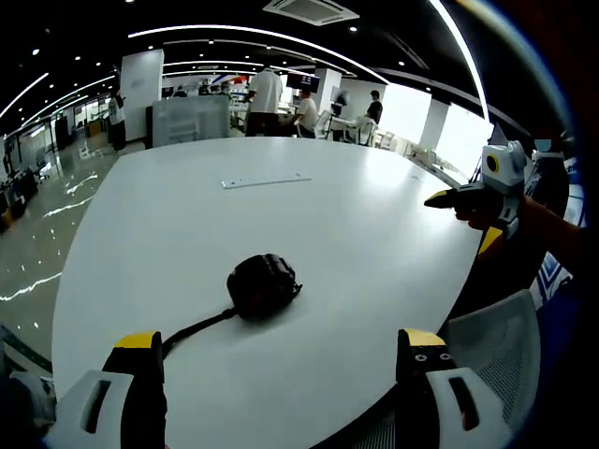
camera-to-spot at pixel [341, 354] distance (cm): 23
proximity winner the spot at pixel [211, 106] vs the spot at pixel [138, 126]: spot at pixel [211, 106]
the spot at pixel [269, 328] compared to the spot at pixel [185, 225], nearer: spot at pixel [269, 328]
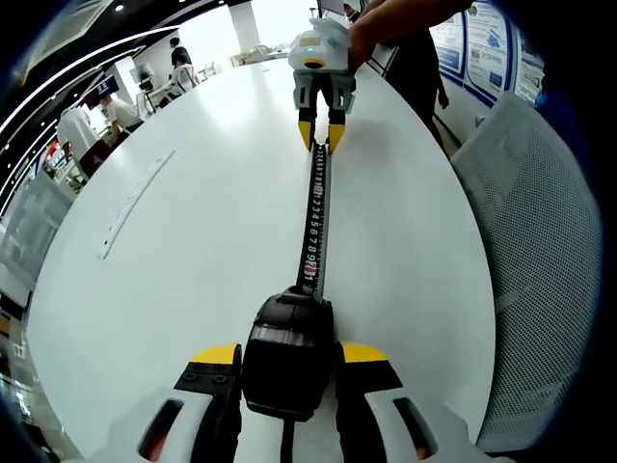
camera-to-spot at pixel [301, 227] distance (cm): 22
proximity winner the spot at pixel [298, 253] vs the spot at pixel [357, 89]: spot at pixel [298, 253]
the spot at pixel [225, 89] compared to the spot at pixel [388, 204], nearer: spot at pixel [388, 204]
